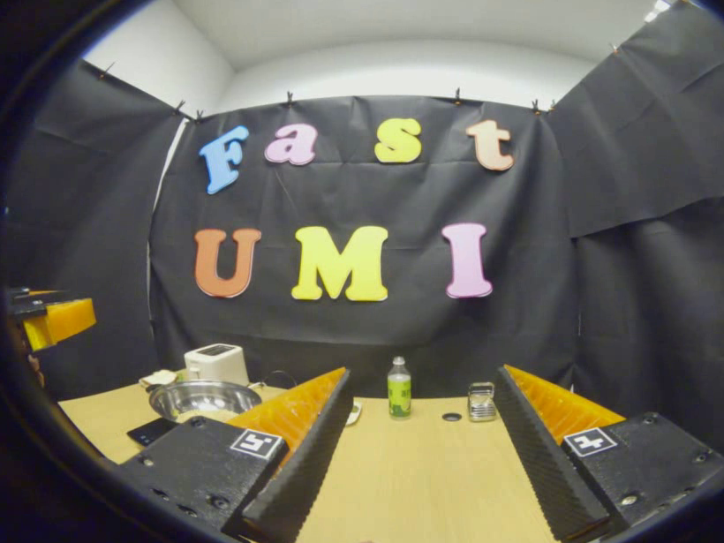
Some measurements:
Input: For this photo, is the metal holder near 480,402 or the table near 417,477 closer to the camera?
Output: The table
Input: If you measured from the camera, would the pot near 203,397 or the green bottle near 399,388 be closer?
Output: The pot
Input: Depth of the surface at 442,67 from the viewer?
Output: Around 1295 mm
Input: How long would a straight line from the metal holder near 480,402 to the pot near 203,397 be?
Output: Around 680 mm
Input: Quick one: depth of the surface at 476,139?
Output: Around 1040 mm
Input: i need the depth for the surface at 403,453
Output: Around 497 mm
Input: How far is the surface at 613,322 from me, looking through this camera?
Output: Around 638 mm
